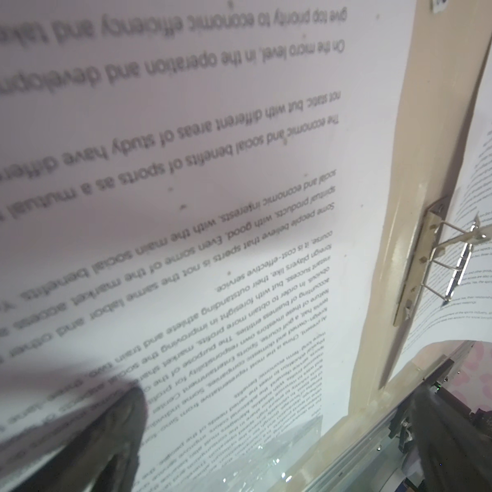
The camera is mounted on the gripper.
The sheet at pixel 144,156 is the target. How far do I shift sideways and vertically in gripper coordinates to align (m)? left by 0.031 m and up by 0.076 m
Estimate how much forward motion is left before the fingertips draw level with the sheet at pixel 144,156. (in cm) 0.7 cm
